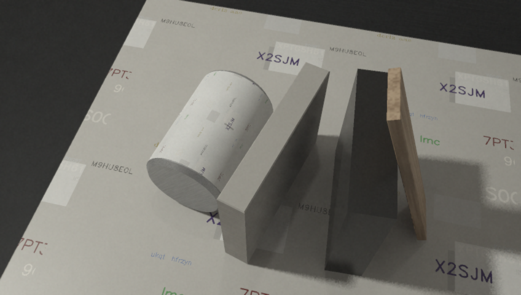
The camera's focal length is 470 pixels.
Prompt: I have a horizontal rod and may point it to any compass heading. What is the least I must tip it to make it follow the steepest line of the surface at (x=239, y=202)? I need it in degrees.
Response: 0

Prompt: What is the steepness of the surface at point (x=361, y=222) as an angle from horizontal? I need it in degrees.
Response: 90

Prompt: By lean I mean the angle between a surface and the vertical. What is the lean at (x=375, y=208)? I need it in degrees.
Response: 90

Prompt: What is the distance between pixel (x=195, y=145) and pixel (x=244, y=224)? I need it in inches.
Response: 3

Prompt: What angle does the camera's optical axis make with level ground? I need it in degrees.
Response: 58

